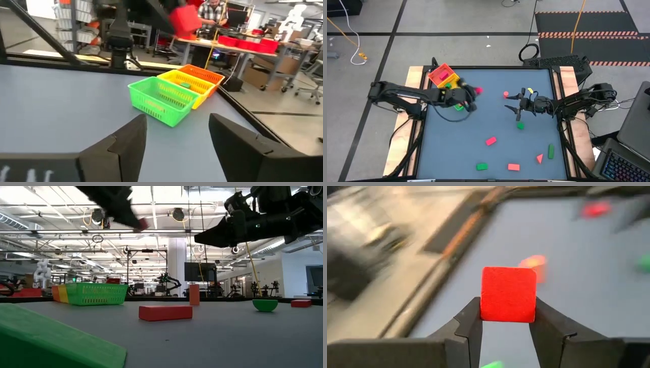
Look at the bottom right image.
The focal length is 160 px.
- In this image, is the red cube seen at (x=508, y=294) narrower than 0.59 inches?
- no
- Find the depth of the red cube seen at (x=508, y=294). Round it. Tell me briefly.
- Along the camera's viewing axis, the red cube seen at (x=508, y=294) is 3 inches out.
